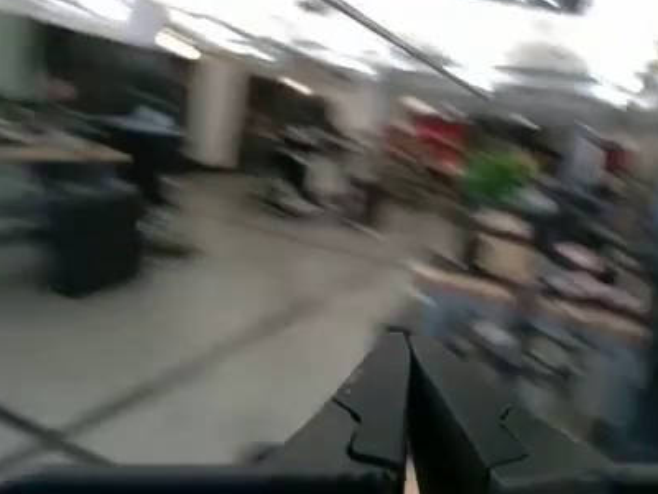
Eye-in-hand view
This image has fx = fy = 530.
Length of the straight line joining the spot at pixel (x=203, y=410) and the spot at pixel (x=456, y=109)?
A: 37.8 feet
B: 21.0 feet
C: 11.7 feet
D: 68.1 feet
C
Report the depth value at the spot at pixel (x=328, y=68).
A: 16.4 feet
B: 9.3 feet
A
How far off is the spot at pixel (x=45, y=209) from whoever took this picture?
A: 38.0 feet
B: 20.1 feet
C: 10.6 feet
C
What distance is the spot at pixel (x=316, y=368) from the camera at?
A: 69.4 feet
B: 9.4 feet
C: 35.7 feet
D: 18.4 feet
B
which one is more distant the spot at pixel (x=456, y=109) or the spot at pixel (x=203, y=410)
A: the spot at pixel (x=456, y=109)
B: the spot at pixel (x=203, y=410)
A
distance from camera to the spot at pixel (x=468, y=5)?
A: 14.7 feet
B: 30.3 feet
A
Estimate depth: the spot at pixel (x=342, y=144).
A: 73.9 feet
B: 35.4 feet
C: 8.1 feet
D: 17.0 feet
D
